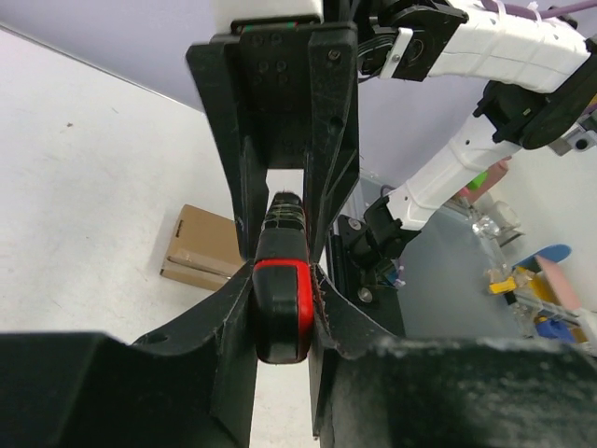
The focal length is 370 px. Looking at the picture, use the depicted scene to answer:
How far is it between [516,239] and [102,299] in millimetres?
2641

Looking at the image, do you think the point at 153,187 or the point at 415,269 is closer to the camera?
the point at 153,187

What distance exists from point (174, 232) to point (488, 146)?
1.346 ft

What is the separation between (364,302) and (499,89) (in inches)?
15.04

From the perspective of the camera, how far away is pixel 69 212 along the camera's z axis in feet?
1.552

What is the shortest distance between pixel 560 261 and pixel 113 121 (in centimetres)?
244.0

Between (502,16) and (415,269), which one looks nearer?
(502,16)

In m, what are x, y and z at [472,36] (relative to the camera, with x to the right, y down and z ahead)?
(0.146, -0.159, 0.302)

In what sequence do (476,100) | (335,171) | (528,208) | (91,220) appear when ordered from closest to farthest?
(335,171) → (91,220) → (476,100) → (528,208)

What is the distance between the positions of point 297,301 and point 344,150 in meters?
0.144

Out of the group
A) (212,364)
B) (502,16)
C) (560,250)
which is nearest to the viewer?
(212,364)

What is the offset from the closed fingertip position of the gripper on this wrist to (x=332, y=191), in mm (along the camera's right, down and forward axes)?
(27, -39, 71)

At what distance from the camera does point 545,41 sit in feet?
1.080

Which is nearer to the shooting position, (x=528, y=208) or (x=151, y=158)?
(x=151, y=158)

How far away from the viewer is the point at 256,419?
1.449 feet

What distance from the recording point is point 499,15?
12.18 inches

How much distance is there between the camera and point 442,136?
2.778 ft

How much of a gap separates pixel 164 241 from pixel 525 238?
2.523 meters

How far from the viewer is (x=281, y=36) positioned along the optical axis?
183mm

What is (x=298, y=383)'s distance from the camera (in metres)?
0.496

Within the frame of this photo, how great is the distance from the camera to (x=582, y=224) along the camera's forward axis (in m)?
2.119

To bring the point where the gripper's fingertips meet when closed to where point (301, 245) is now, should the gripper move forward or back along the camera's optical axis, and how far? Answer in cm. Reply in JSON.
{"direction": "back", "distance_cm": 1.9}

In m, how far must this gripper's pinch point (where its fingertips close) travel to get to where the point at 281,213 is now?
0.025

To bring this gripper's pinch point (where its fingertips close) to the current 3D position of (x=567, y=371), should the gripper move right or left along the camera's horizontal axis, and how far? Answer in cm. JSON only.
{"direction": "right", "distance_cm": 2.8}

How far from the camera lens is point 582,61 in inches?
13.93

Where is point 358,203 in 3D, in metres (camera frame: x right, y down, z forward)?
(0.137, -0.054, 0.814)

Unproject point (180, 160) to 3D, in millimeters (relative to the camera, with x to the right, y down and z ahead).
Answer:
(-197, -116, 622)
